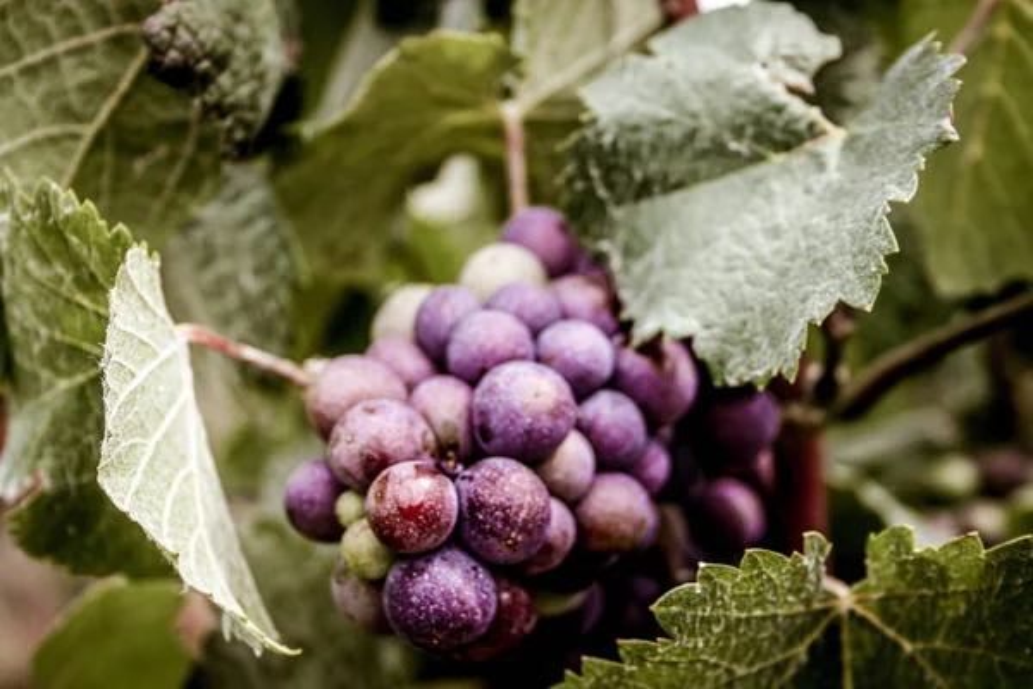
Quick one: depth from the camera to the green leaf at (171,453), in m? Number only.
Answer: 0.217
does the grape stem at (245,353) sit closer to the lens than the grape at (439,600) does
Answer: no
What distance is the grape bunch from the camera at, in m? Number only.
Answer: 0.214
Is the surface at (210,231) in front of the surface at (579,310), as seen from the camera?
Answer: no
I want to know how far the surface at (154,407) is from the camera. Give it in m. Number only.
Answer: 0.216
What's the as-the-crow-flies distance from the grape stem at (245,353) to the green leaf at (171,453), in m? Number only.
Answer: 0.031
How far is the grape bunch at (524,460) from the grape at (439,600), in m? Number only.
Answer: 0.022
